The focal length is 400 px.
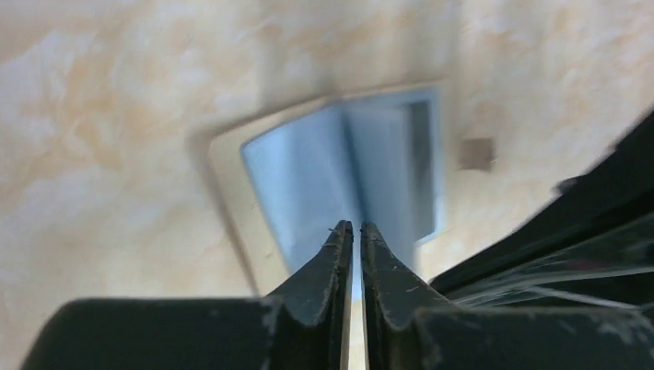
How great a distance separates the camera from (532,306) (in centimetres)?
16.2

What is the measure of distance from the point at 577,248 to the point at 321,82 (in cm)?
13.6

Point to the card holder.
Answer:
(328, 179)

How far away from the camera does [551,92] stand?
1.009 feet

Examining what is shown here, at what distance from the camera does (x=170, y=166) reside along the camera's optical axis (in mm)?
173

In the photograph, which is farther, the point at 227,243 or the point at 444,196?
the point at 444,196

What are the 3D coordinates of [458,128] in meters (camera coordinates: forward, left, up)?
(0.259, -0.088, 0.038)

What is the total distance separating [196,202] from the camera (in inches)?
7.14

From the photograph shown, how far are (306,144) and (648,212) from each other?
0.469ft

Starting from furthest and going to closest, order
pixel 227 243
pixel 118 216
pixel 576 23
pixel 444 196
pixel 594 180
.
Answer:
pixel 576 23
pixel 444 196
pixel 227 243
pixel 118 216
pixel 594 180

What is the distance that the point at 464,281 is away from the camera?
152 millimetres

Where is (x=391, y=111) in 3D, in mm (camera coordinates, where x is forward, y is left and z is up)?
(192, -32, 36)

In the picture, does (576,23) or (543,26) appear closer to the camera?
(543,26)

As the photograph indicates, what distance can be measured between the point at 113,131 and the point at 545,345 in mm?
167

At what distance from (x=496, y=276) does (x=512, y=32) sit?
202mm

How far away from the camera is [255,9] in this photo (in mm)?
179

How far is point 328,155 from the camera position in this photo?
208mm

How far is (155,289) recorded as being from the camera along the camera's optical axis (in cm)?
17.9
